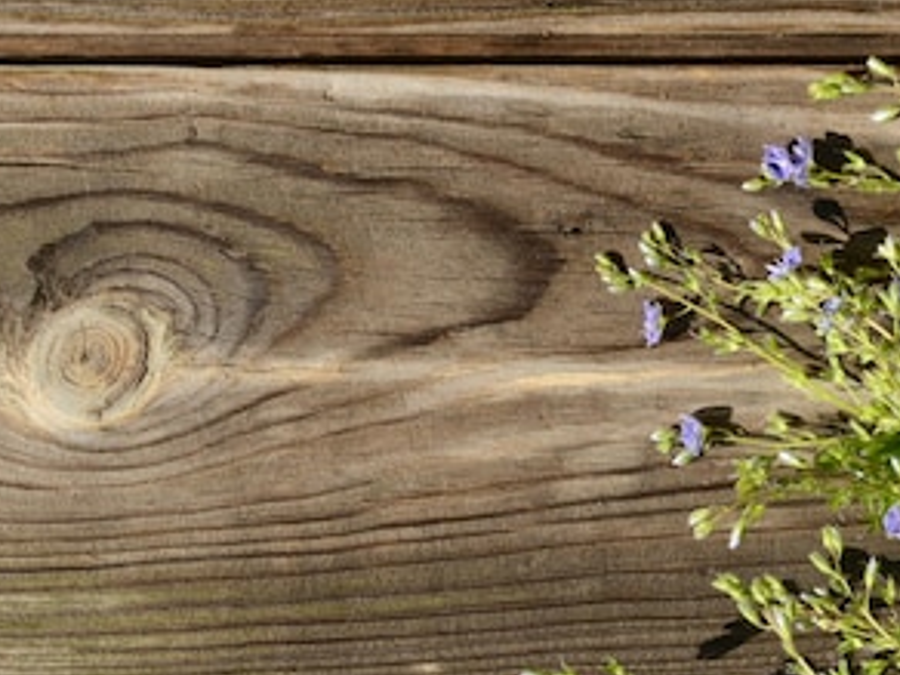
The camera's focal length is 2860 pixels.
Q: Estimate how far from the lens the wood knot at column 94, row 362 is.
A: 54.1 centimeters.
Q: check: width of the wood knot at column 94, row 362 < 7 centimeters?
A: Yes.
